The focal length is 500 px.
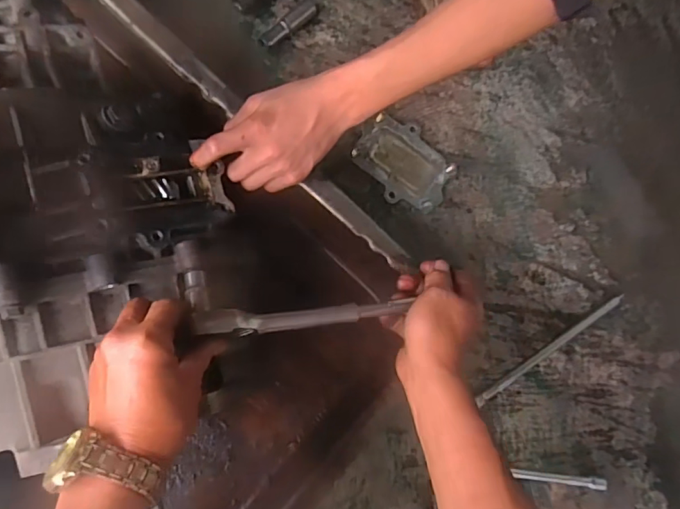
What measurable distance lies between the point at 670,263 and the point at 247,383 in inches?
27.57

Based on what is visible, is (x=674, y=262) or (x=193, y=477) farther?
(x=674, y=262)

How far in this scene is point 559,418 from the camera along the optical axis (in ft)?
2.073

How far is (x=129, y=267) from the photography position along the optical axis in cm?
38.4

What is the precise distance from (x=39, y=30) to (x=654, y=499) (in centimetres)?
83.7

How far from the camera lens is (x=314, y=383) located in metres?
0.558

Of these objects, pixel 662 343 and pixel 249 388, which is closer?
pixel 249 388

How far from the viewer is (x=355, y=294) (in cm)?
58.1

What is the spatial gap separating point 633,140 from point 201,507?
78.6 cm

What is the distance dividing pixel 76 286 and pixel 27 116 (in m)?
0.140

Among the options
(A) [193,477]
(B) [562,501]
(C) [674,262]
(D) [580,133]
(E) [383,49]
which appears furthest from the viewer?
(C) [674,262]

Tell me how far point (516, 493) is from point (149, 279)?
12.07 inches

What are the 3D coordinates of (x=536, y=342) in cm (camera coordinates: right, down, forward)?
(23.7, 10.8, 63.2)

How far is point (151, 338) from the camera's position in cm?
31.4

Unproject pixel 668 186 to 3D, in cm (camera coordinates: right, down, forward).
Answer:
(49.8, -10.1, 82.4)

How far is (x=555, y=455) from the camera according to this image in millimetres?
623

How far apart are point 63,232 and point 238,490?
0.331 meters

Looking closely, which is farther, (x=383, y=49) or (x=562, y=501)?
(x=562, y=501)

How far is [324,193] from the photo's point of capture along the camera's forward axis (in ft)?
1.622

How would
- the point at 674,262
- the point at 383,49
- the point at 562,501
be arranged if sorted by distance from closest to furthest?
the point at 383,49 < the point at 562,501 < the point at 674,262

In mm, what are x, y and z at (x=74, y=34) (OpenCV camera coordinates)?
(-241, -199, 448)

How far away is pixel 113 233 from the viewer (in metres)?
0.375

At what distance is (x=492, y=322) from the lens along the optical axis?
628 millimetres
